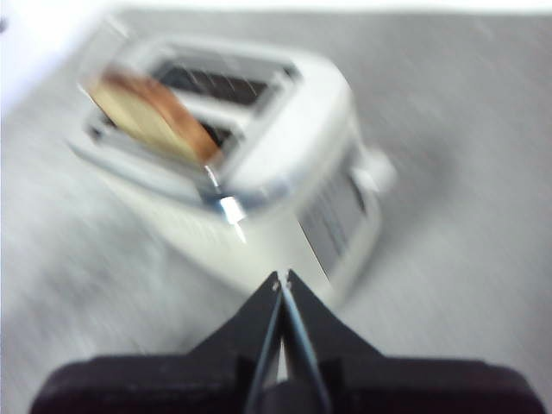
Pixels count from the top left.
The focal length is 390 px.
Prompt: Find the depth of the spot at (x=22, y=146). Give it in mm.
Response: roughly 740 mm

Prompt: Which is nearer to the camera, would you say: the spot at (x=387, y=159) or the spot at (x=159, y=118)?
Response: the spot at (x=159, y=118)

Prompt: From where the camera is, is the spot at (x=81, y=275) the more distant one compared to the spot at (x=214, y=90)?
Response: yep

